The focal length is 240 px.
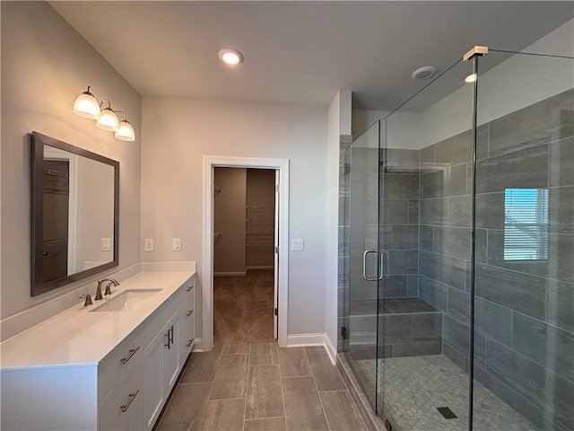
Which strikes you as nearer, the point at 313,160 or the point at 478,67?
the point at 478,67

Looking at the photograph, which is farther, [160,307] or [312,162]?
[312,162]

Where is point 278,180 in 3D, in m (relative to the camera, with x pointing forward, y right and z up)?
(2.67, -0.10, 0.39)

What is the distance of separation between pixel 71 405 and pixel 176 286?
3.38 feet

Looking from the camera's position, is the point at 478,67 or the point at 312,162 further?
the point at 312,162

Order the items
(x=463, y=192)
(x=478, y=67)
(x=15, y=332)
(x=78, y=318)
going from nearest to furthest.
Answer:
(x=15, y=332) < (x=78, y=318) < (x=478, y=67) < (x=463, y=192)

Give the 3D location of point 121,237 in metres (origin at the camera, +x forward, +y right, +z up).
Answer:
(2.15, -1.51, -0.20)

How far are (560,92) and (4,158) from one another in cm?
320

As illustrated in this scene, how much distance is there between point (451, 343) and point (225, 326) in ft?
8.24

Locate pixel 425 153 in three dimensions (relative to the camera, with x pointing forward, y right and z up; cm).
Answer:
(268, 157, 71)

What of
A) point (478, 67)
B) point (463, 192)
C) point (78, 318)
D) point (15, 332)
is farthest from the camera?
point (463, 192)

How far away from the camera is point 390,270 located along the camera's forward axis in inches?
105

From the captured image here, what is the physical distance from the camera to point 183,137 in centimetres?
250

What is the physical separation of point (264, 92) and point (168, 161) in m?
1.22

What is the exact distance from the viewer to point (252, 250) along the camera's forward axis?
6.09 m

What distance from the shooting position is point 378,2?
1.32m

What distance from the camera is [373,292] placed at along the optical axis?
2432mm

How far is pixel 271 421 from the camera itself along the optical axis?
5.51 feet

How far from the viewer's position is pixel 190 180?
2521mm

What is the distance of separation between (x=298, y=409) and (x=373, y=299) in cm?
118

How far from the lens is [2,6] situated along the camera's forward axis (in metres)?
1.12

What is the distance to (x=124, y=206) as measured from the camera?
2.20 meters

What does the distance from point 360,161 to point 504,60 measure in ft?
4.08
